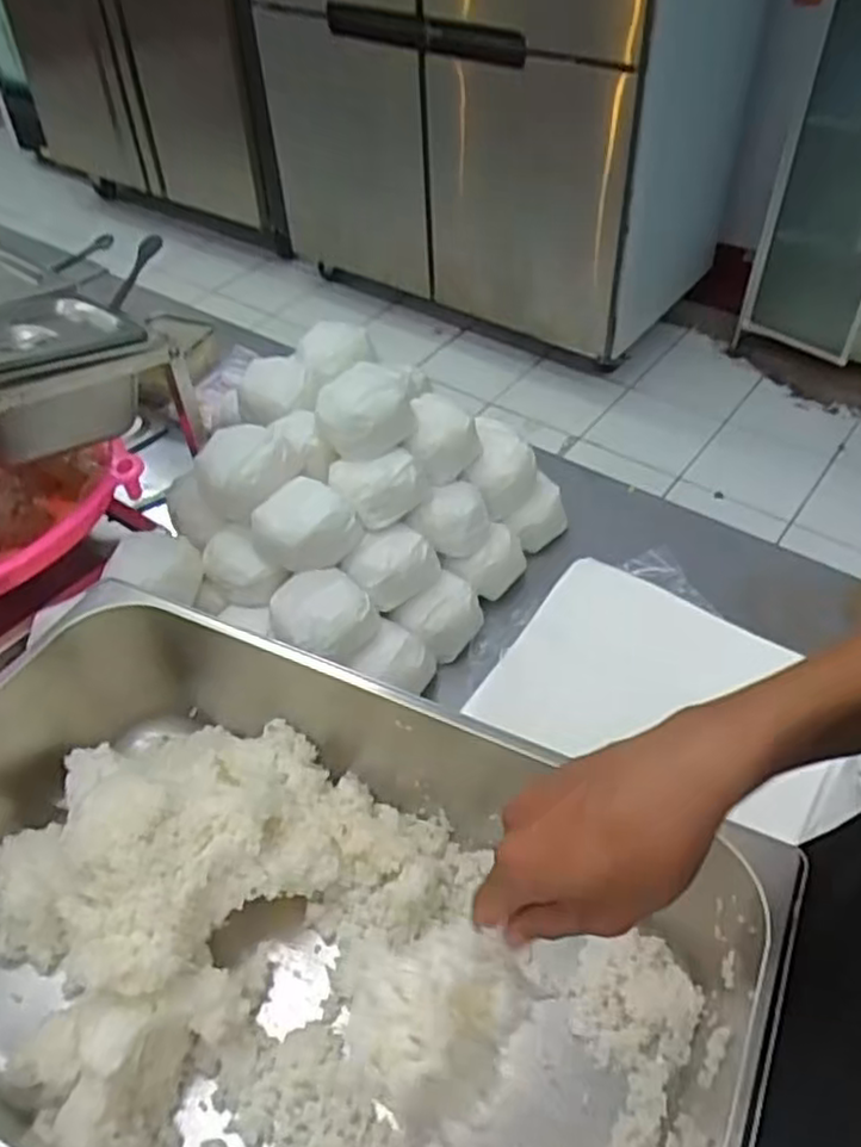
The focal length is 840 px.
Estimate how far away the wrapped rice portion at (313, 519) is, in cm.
71.4
